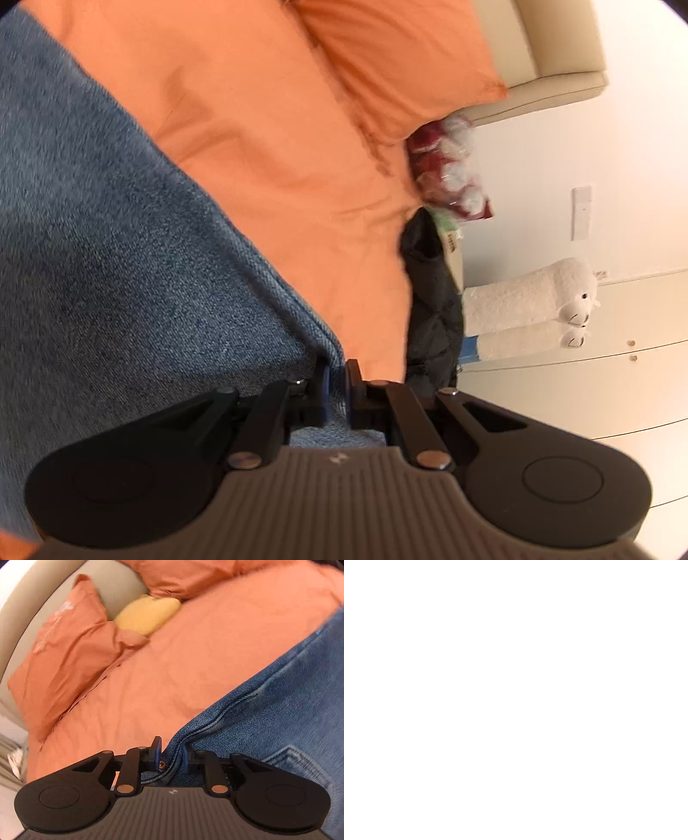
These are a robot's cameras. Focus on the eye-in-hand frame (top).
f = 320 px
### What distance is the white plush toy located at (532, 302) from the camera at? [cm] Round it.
94cm

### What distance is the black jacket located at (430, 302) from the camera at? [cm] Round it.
52cm

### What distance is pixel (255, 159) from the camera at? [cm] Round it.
26cm

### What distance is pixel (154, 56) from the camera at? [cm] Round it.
16cm

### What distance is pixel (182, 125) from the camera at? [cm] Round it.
19cm

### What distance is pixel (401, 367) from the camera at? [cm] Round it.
48cm

